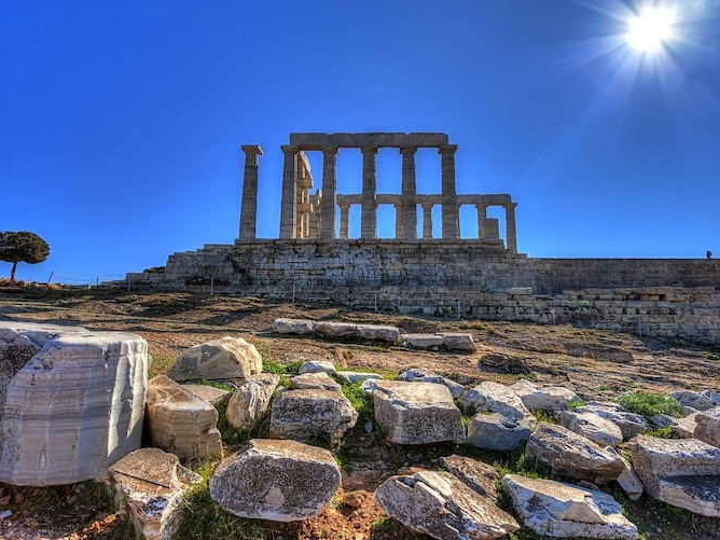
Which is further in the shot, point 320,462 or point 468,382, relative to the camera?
point 468,382

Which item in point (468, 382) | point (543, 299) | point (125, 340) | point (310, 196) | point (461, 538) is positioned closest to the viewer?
point (461, 538)

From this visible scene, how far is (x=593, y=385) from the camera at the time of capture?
830cm

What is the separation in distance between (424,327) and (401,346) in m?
3.57

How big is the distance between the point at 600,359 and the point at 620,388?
13.0 feet

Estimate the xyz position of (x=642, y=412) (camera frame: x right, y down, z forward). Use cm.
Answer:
(376, 189, 607)

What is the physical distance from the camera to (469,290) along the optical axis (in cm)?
2021

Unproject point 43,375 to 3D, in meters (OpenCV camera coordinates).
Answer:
(-2.47, 0.82, 3.70)

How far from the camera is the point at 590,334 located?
15151 mm

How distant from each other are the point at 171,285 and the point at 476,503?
20949mm

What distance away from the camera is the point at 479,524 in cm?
323

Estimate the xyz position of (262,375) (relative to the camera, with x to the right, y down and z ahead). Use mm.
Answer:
(-1196, 1298, 5754)

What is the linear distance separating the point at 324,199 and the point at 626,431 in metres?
22.3

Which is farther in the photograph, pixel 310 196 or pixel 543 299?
pixel 310 196

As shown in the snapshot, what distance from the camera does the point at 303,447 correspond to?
385 cm

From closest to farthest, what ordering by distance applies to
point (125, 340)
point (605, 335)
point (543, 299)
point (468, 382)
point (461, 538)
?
point (461, 538) → point (125, 340) → point (468, 382) → point (605, 335) → point (543, 299)

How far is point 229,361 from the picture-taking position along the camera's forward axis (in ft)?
19.5

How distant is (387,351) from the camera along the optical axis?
10.1m

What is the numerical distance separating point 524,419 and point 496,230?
1195 inches

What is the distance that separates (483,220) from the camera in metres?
33.5

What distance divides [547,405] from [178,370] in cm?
480

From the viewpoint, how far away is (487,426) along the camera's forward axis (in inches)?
190

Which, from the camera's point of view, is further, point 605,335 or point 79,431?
point 605,335
